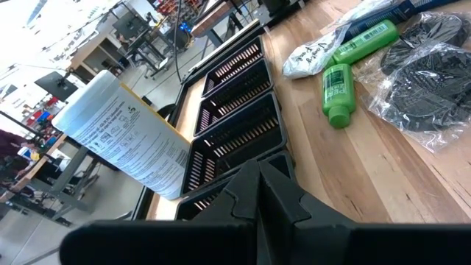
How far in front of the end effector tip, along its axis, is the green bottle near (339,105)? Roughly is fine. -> approx. 176 mm
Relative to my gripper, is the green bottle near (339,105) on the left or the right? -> right
